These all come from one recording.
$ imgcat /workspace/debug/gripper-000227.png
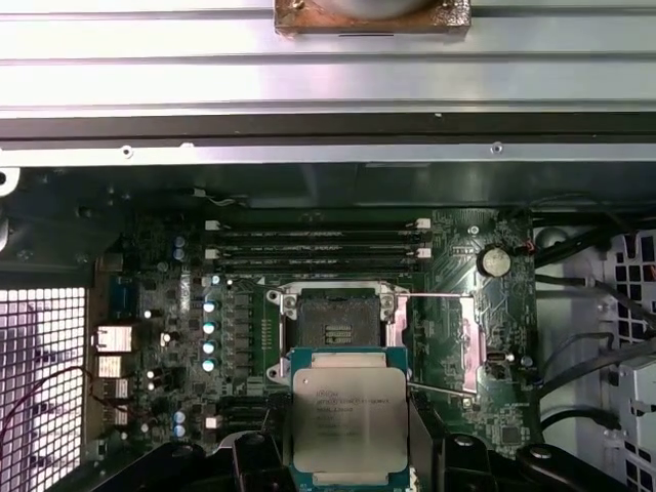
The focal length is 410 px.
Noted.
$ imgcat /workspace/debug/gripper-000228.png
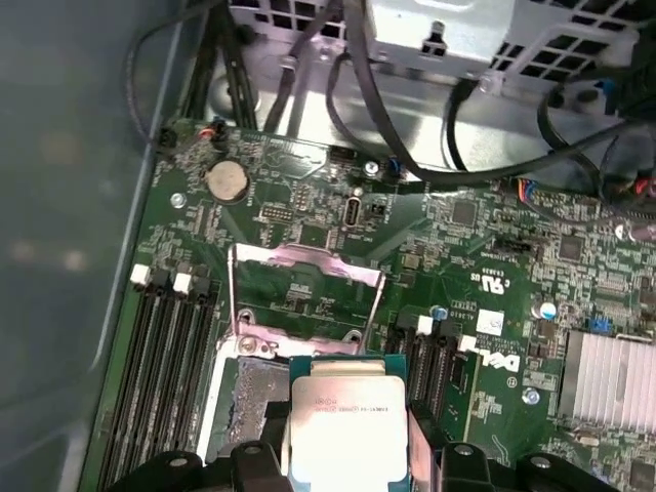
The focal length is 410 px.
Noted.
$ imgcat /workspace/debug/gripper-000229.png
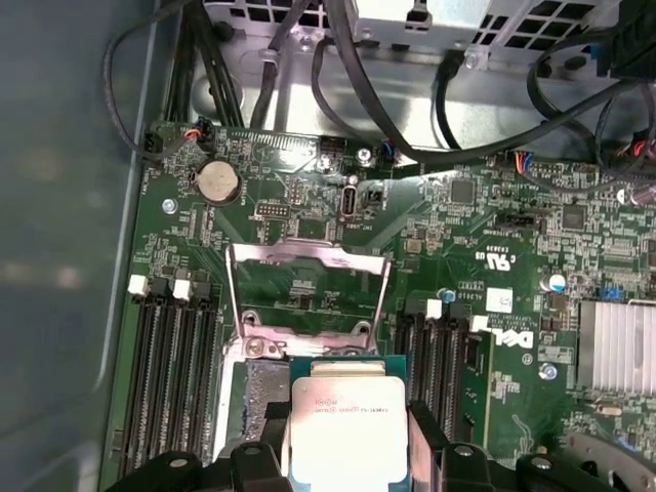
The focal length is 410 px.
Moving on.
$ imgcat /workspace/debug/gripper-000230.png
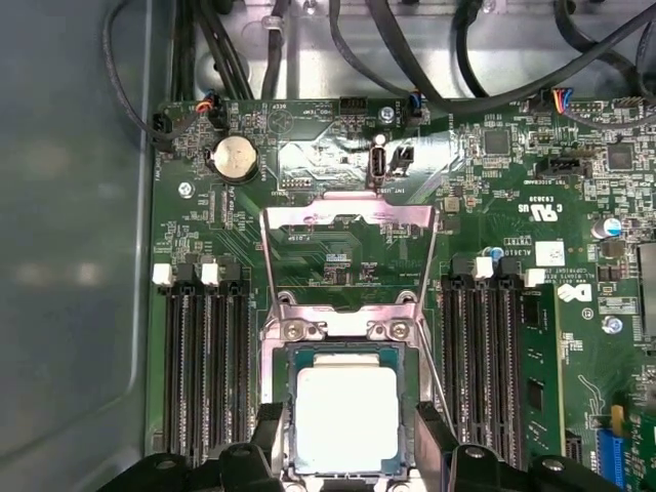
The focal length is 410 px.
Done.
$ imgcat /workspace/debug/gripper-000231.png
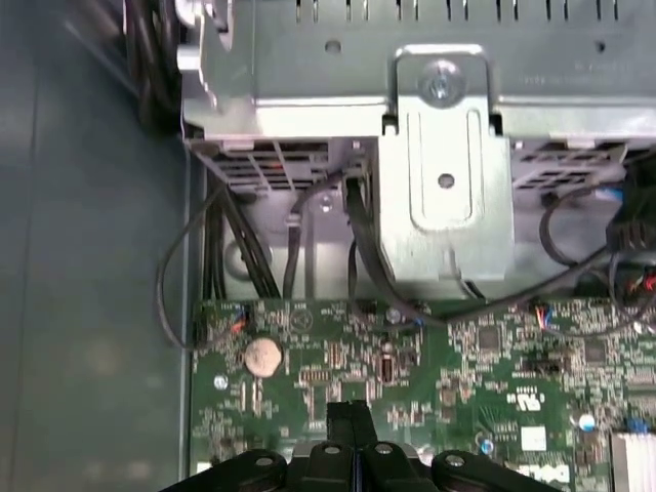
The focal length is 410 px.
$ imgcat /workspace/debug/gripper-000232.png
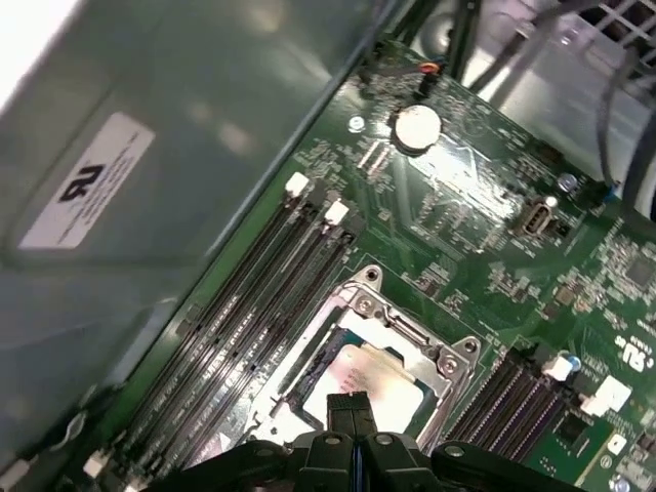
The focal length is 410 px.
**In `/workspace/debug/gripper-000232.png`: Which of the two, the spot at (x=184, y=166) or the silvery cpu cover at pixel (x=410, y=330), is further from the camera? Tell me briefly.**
The silvery cpu cover at pixel (x=410, y=330) is deeper.

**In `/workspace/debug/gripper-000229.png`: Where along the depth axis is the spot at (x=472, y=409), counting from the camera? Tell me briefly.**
I'd estimate 0.179m.

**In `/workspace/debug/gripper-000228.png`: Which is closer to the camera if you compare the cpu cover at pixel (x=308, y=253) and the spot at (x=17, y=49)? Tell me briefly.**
The closer one is the spot at (x=17, y=49).

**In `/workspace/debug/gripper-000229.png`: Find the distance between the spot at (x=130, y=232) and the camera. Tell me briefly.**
Depth: 0.201m.

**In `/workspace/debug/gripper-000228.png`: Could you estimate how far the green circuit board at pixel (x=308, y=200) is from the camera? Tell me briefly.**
Approximately 0.211m.

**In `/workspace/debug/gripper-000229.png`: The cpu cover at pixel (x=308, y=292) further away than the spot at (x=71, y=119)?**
Yes.

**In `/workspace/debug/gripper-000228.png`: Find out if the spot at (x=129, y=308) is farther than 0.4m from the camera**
No.

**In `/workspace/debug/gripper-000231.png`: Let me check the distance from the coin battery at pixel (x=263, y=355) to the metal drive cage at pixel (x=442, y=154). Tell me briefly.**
Roughly 0.137m in a straight line.

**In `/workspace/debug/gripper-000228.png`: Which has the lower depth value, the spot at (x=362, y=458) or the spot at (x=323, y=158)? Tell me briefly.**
the spot at (x=362, y=458)

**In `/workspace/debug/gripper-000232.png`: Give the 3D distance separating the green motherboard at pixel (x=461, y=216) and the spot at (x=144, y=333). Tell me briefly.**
That's roughly 0.153m.

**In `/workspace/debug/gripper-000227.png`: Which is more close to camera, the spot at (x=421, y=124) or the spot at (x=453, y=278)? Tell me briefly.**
Closer: the spot at (x=421, y=124)

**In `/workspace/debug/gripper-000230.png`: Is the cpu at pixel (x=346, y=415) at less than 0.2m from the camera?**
Yes.

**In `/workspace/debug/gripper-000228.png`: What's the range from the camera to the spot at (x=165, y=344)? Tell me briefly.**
Looks like 0.201m.

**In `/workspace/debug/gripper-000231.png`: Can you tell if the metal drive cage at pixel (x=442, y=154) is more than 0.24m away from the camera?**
No.

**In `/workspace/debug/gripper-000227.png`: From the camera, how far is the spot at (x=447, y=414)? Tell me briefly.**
0.288m from the camera.

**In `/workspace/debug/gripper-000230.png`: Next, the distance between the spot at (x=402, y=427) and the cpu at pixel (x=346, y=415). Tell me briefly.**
0.025m

